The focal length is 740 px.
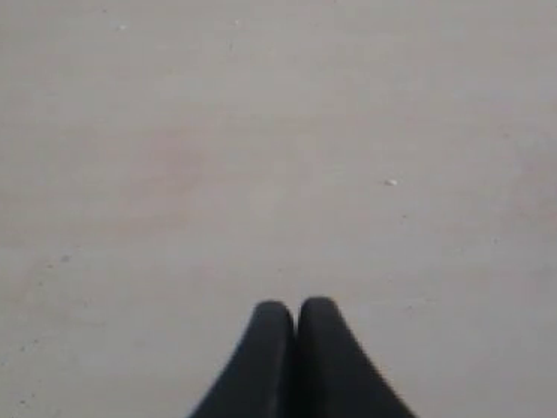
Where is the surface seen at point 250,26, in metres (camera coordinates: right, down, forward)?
(-0.023, -0.152, 0.604)

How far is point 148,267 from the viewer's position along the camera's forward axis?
39.8 cm

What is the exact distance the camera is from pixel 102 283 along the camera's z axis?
390 millimetres

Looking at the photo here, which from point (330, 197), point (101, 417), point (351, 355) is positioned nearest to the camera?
point (351, 355)

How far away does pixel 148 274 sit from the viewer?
394mm

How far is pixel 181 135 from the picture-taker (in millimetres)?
490

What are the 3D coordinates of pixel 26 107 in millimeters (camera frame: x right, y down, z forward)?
(-179, -73, 527)

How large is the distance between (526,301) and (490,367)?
0.046 meters

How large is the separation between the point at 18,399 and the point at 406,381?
0.565ft

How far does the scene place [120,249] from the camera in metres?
0.410

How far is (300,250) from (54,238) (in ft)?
0.455

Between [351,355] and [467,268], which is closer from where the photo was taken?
[351,355]

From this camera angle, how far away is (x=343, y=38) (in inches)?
22.81

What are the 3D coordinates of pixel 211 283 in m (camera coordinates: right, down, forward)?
(-0.034, 0.038, 0.385)

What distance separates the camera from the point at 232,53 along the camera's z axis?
57.1 cm

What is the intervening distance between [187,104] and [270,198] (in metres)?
0.123

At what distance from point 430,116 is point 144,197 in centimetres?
19.5

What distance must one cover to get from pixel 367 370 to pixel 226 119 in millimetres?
417

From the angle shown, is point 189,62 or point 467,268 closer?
point 467,268

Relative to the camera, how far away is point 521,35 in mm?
565

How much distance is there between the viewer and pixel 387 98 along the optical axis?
51.0 cm

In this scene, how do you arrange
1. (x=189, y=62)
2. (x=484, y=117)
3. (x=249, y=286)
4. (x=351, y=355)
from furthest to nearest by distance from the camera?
1. (x=189, y=62)
2. (x=484, y=117)
3. (x=249, y=286)
4. (x=351, y=355)

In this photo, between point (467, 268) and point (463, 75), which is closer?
point (467, 268)
